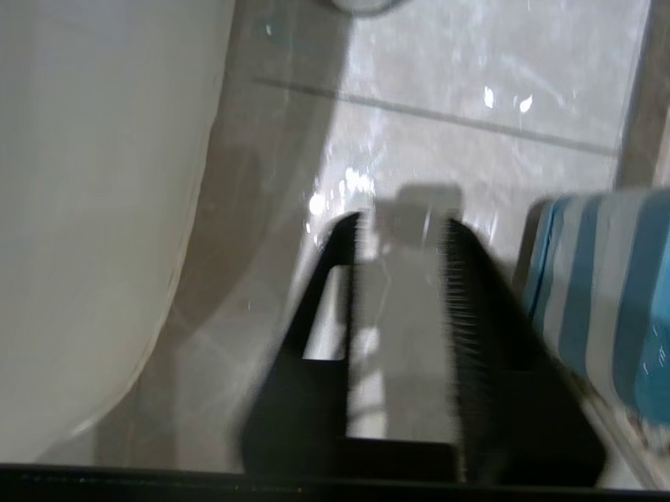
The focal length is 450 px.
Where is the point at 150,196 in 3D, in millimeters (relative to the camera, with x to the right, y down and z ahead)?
(-110, -32, 270)

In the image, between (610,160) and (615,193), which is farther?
(610,160)

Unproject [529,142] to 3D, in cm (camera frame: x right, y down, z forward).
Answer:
(14.0, -7.9, 31.8)

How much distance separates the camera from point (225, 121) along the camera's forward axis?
1.063 ft

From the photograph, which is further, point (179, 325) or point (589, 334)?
point (179, 325)

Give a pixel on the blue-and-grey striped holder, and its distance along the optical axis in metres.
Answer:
(607, 293), 0.195 metres

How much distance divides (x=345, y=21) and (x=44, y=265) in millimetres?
241

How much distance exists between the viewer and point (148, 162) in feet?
0.84

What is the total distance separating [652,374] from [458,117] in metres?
0.21

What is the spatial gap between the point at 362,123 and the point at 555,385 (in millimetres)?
269

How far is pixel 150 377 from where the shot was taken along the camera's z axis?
350mm

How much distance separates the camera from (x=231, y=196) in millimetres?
330

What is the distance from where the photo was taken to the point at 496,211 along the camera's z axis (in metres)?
0.33

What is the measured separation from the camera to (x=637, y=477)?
0.33 m

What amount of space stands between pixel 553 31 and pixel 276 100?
203 mm

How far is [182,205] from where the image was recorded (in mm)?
314

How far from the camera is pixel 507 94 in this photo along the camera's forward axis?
1.035ft
